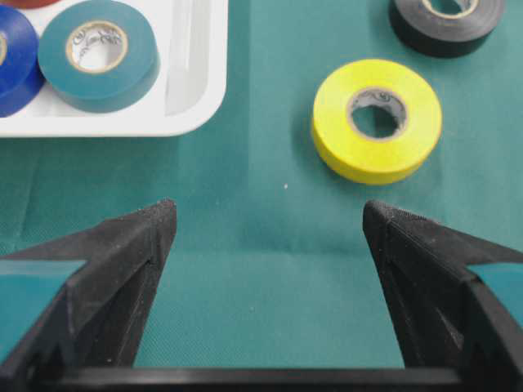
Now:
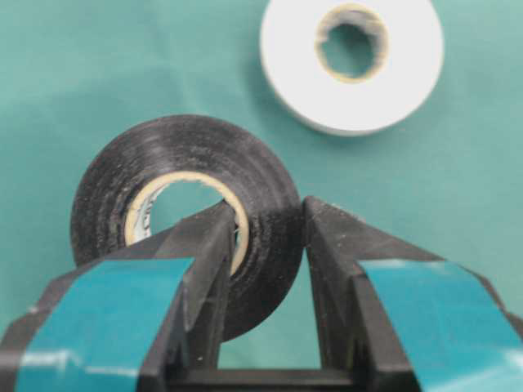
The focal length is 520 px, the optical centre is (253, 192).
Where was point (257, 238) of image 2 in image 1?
out of view
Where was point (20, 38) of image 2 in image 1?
out of view
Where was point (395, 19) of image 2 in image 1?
out of view
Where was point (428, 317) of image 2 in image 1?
out of view
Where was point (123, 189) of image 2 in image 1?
out of view
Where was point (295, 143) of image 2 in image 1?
out of view
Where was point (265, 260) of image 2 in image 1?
out of view
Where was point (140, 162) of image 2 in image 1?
out of view
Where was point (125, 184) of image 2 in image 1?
out of view
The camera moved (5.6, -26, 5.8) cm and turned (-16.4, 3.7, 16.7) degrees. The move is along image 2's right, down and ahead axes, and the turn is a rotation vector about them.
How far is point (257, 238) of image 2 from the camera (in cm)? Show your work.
In image 1: out of view, so can't triangulate
Depth ≈ 15.6 cm
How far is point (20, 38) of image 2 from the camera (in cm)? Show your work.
In image 1: out of view, so can't triangulate
Depth ≈ 24.8 cm
